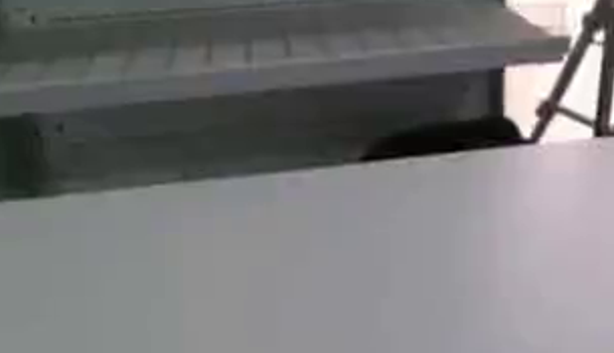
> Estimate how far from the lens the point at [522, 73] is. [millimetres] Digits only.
1386
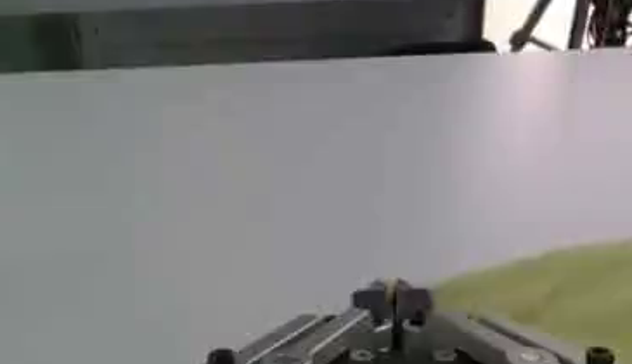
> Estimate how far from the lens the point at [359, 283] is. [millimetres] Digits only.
240
